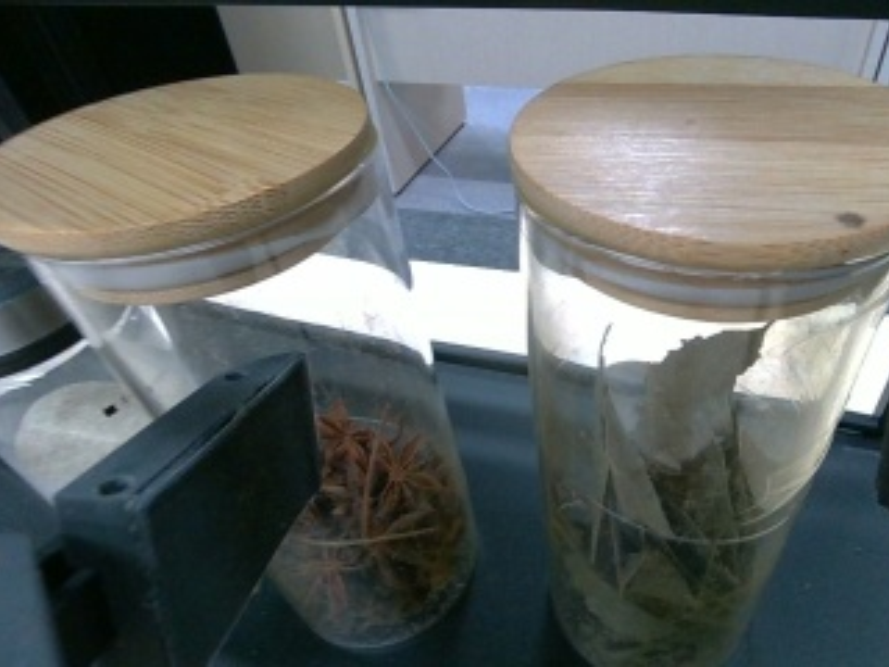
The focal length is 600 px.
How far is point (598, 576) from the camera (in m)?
0.15
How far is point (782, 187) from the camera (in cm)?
8.2
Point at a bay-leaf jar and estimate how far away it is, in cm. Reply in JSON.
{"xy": [707, 418], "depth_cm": 10.1}
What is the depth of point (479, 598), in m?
0.20
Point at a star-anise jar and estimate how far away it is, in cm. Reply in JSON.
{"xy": [368, 512], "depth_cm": 14.8}
